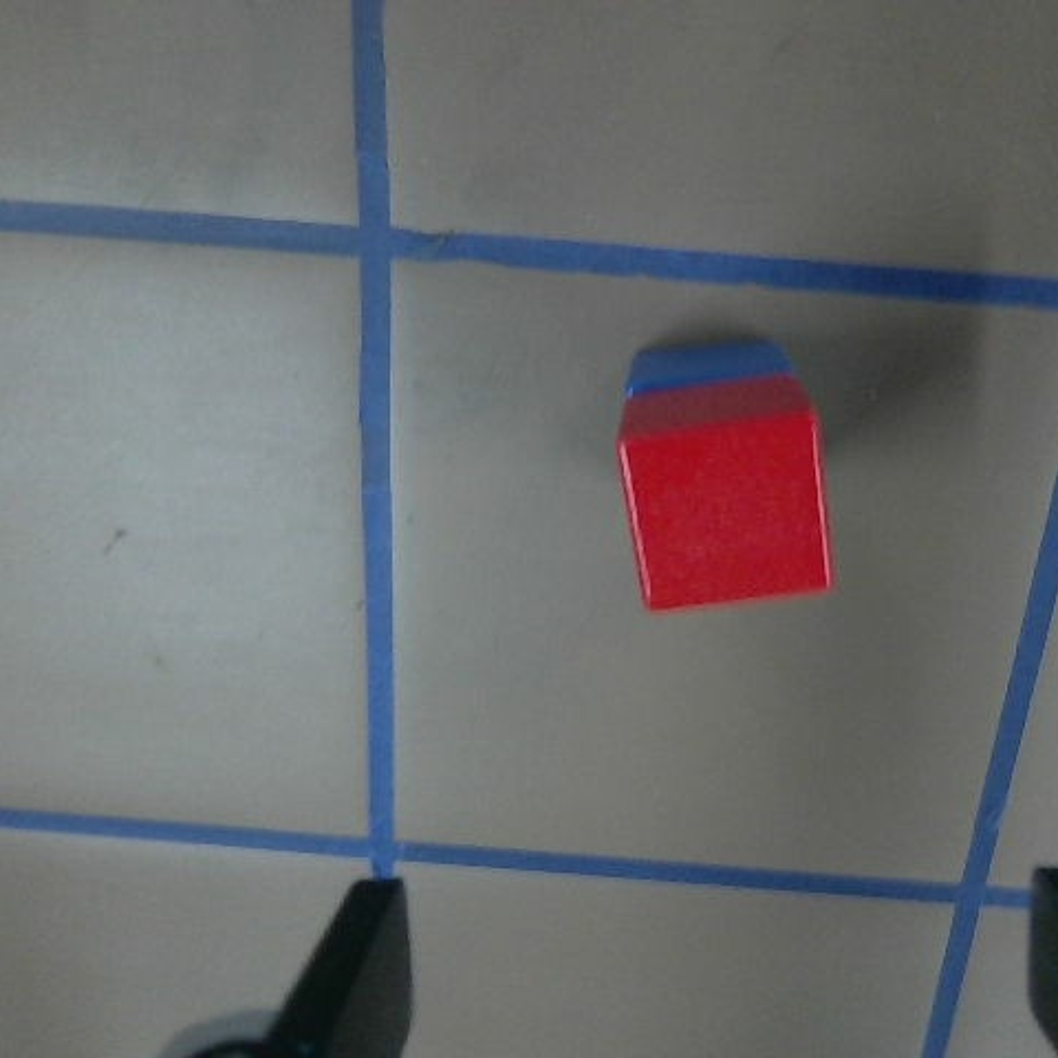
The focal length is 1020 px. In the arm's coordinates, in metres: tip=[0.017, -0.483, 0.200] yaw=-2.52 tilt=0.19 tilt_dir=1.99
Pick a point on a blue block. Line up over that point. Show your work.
Blue block: at (684, 364)
Going straight down, the gripper lands at: (695, 530)
Gap right in the picture ≈ -0.004 m
Gap up in the picture ≈ 0.062 m
Picture right, in the arm's axes = (cos(yaw), sin(yaw)) = (cos(-2.52), sin(-2.52)) = (-0.813, -0.582)
Picture up, in the arm's axes = (-sin(yaw), cos(yaw)) = (0.582, -0.813)
Move = gap right × picture right + gap up × picture up = -0.004 × (-0.813, -0.582) + 0.062 × (0.582, -0.813) = (0.039, -0.048) m
Target = tip + move = (0.017, -0.483) + (0.039, -0.048) = (0.056, -0.531) m
Length of the move = √(0.039² + (-0.048)²) = 0.062 m
Lined up already (within 0.02 m)? 0.062 ≥ 0.02, so no
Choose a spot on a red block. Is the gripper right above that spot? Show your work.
Red block: at (724, 461)
Going straight down, the gripper lands at: (695, 530)
Gap right in the picture ≈ 0.005 m
Gap up in the picture ≈ 0.045 m
Picture right, in the arm's axes = (cos(yaw), sin(yaw)) = (cos(-2.52), sin(-2.52)) = (-0.813, -0.582)
Picture up, in the arm's axes = (-sin(yaw), cos(yaw)) = (0.582, -0.813)
Move = gap right × picture right + gap up × picture up = 0.005 × (-0.813, -0.582) + 0.045 × (0.582, -0.813) = (0.022, -0.039) m
Target = tip + move = (0.017, -0.483) + (0.022, -0.039) = (0.039, -0.522) m
Length of the move = √(0.022² + (-0.039)²) = 0.045 m
Lined up (within 0.02 m)? 0.045 ≥ 0.02, so no
